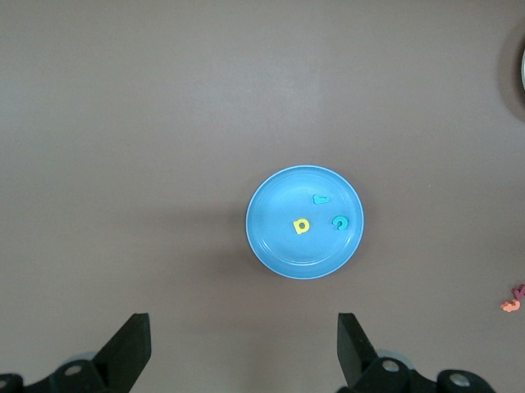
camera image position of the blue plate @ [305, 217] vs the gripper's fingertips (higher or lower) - higher
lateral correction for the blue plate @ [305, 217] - 80 millimeters right
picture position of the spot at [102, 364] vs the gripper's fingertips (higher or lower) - lower
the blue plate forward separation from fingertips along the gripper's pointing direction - 389 millimeters
